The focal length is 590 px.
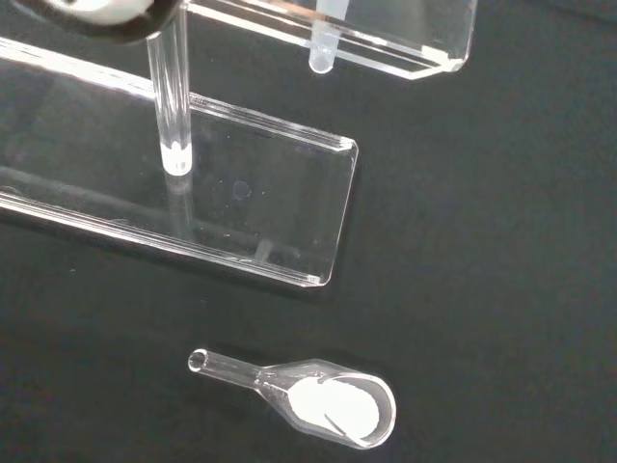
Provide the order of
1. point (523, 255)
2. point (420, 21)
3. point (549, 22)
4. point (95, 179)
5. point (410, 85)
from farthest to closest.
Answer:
point (549, 22) > point (410, 85) > point (523, 255) > point (95, 179) > point (420, 21)

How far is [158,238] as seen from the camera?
12.64 inches

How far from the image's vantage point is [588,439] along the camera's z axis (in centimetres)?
32.5

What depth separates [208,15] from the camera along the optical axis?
0.551ft

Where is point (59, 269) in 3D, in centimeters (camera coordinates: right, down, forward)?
(-13.0, 1.9, 30.7)

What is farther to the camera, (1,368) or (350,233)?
(350,233)

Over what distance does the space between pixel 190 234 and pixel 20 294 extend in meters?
0.09

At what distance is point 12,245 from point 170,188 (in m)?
0.09

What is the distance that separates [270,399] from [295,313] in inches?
1.89

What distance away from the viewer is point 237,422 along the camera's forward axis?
0.29 m

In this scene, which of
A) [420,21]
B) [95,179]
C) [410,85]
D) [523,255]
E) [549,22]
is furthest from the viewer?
[549,22]

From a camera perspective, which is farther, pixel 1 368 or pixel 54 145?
pixel 54 145

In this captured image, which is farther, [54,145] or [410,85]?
[410,85]

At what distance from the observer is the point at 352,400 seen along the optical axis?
29.7 cm

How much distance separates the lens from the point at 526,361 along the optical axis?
33.5 centimetres

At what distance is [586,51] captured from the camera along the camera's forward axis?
430mm

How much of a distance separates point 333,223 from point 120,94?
5.76 inches

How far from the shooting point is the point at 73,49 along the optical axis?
0.35m

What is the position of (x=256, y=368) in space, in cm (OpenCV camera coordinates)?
(-2.8, 7.0, 30.2)

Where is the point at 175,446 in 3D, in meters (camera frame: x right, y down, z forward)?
(-0.065, 0.103, 0.286)

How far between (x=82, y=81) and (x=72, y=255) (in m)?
0.11

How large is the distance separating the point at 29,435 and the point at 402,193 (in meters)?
0.24

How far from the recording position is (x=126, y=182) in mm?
329
